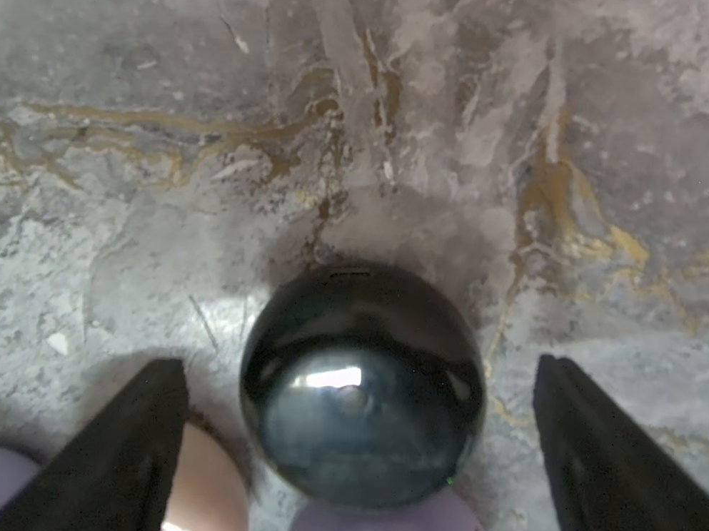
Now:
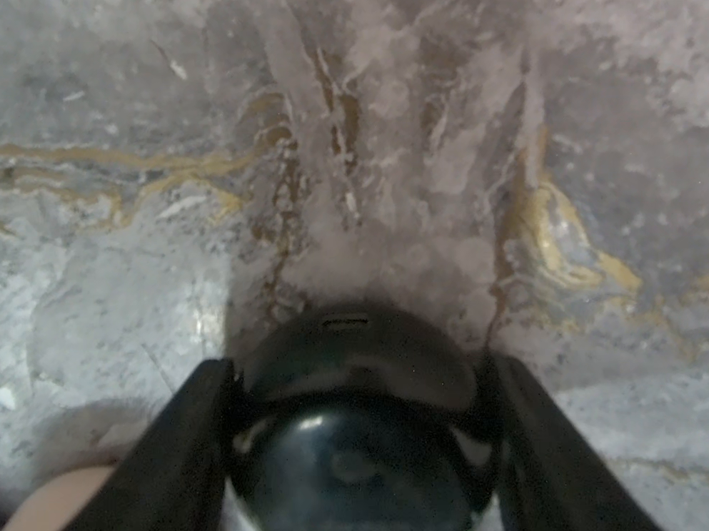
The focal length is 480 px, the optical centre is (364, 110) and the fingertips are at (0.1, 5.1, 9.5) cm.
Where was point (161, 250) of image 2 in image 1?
[213, 208]
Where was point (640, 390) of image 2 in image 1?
[645, 359]
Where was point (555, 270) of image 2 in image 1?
[570, 241]
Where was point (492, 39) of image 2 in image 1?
[522, 27]
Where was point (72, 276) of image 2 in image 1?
[131, 230]
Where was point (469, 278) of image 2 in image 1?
[491, 245]
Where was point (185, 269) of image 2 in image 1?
[233, 227]
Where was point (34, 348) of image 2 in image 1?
[90, 297]
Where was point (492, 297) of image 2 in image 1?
[511, 264]
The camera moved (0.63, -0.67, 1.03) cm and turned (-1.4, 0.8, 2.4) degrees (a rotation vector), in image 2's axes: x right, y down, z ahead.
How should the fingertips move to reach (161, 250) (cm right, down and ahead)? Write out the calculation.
In image 1: (213, 208)
Lens distortion: small
Without the rotation = (213, 208) rotated by (1.4, -0.8, -2.4) degrees = (210, 203)
Shift in x = 210 - 161 = 49 px
Pixels from centre = 210 - 364 = -154 px
Depth = (focal length * move right - pixels from centre * move ahead) / shift = (480 * 0.63 - (-154) * 1.03) / 49 = (302.4 - (-158.62)) / 49 = 461.02 / 49 = 9.4 cm
Right of the camera = (x - centre x) * depth / focal length = (161 - 364) * 9.4 / 480 = -4.0 cm
Down from the camera = (y - centre y) * depth / focal length = (250 - 110) * 9.4 / 480 = 2.7 cm
Offset = (right, down, depth) - fingertips = (-4.0, 2.7, 9.4) - (0.1, 5.1, 9.5) = (-4.1, -2.4, -0.1) cm
Between the fingers? no
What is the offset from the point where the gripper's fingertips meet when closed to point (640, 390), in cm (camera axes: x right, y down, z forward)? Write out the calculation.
In image 1: (645, 359)
Lens distortion: small
Without the rotation = (645, 359) rotated by (1.4, -0.8, -2.4) degrees = (643, 331)
Shift in y = 331 - 390 = -59 px
Pixels from centre = 331 - 110 = 221 px
Depth = (focal length * move down - pixels from centre * move ahead) / shift = (480 * (-0.67) - 221 * 1.03) / (-59) = (-321.6 - 227.63) / (-59) = -549.23 / (-59) = 9.3 cm
Right of the camera ~ 5.4 cm
Down from the camera ~ 5.1 cm
Offset = (right, down, depth) - fingertips = (5.4, 5.1, 9.3) - (0.1, 5.1, 9.5) = (5.3, 0.0, -0.2) cm
Between the fingers? no
